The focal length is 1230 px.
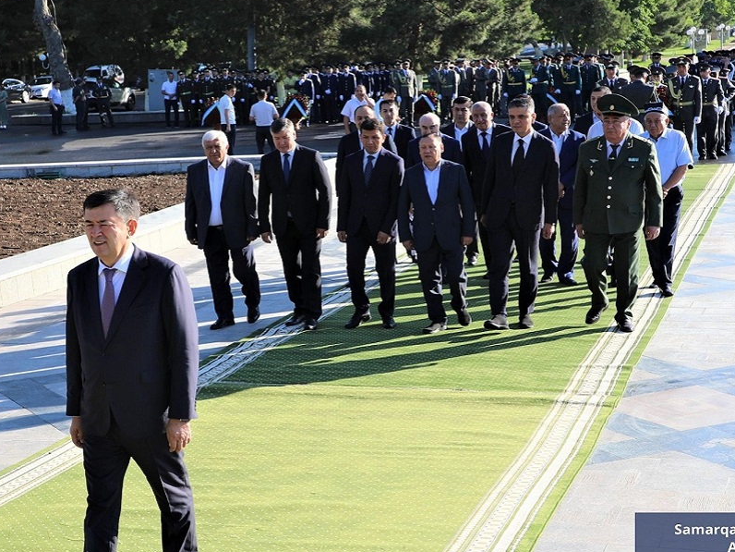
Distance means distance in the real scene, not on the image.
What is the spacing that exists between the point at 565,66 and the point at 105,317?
93.1 ft

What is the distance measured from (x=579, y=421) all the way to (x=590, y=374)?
3.60 ft

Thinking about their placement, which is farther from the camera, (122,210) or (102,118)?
(102,118)

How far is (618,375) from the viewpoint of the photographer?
826cm

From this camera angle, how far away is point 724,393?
7740 mm

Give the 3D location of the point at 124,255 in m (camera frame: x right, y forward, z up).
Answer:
(-0.95, 4.79, 0.08)

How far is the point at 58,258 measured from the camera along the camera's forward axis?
12430 mm

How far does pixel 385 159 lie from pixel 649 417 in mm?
3357

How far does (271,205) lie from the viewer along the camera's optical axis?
1020 cm

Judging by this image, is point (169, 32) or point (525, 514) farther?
point (169, 32)

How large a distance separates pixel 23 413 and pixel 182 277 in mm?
3541

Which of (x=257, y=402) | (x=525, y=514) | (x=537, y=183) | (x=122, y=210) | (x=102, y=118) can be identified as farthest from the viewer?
(x=102, y=118)

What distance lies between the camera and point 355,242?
997 cm

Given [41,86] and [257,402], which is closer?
[257,402]

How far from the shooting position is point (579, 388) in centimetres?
798

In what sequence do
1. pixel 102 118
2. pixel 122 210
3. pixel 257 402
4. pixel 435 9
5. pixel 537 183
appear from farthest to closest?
pixel 435 9, pixel 102 118, pixel 537 183, pixel 257 402, pixel 122 210

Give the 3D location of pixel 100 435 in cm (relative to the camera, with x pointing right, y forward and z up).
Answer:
(-105, 483, -63)

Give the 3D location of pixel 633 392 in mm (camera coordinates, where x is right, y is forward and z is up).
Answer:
(1708, 7859, -746)

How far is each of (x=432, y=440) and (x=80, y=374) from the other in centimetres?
267

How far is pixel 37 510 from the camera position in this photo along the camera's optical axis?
6153mm

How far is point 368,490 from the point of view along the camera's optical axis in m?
6.27

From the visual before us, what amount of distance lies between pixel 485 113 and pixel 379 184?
4.69 feet

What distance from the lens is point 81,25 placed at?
51307mm
